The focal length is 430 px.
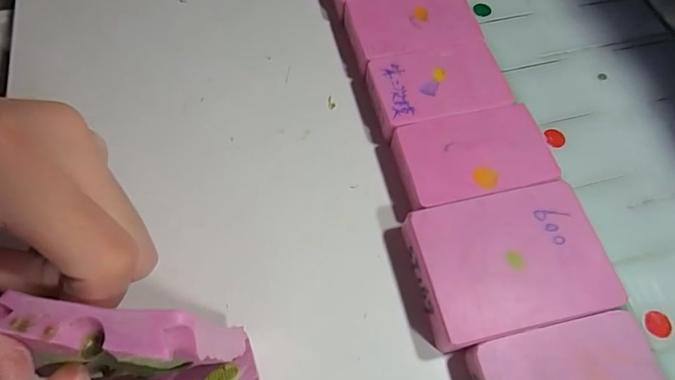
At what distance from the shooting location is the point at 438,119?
0.211 meters

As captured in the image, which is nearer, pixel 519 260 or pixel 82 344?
pixel 82 344

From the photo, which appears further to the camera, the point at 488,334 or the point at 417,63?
the point at 417,63

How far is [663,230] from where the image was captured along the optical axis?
20.2cm

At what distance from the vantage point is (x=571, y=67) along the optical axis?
0.244 meters

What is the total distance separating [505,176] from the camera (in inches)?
7.70

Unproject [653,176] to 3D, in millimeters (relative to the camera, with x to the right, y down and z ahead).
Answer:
(156, -6, 214)

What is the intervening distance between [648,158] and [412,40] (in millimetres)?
133

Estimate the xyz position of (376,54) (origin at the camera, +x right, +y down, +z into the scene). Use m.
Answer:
(0.020, -0.071, 0.227)

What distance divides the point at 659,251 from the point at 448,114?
0.114 meters

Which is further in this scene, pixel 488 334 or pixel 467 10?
pixel 467 10

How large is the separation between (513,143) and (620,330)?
8.9 cm

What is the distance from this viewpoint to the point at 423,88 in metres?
0.219

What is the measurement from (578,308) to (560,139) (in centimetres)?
8.9

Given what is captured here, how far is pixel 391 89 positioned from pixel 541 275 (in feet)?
0.363

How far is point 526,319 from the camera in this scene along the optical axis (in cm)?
17.1

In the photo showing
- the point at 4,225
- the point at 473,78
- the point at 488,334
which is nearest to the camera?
the point at 4,225

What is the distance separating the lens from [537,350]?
6.53 inches

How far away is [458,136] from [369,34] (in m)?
0.077

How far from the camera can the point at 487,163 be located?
199 mm

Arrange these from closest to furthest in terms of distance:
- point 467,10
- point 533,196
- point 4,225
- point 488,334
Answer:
point 4,225, point 488,334, point 533,196, point 467,10

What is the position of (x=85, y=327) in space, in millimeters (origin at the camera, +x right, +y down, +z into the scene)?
(-64, 35, 111)

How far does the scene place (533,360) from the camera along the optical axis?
0.539ft
